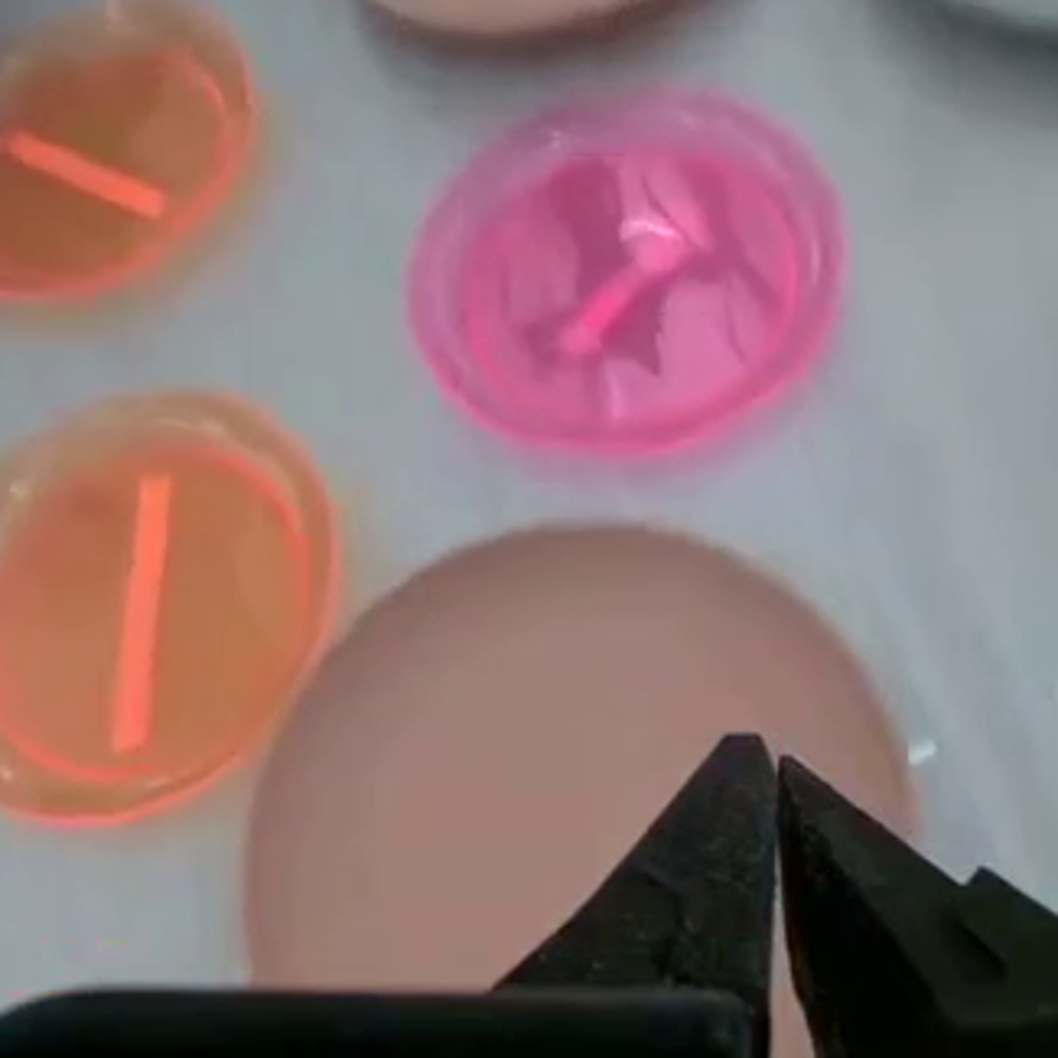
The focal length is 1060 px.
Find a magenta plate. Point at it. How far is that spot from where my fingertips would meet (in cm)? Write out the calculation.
Where the fingertips would meet: pixel (760, 774), depth: about 10.9 cm
Magenta plate: pixel (629, 255), depth: about 39.1 cm
Ahead = object depth - fingertip depth = 39.1 - 10.9 = 28.2 cm
Right of the fingertips: about -2.1 cm
Down from the fingertips: about -14.3 cm
Straight-line distance = sqrt(ahead^2 + right^2 + down^2) = sqrt(28.2^2 + (-2.1)^2 + (-14.3)^2) = 31.7 cm
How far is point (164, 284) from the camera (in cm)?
42.3
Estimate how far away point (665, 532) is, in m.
0.352
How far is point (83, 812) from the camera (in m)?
0.344
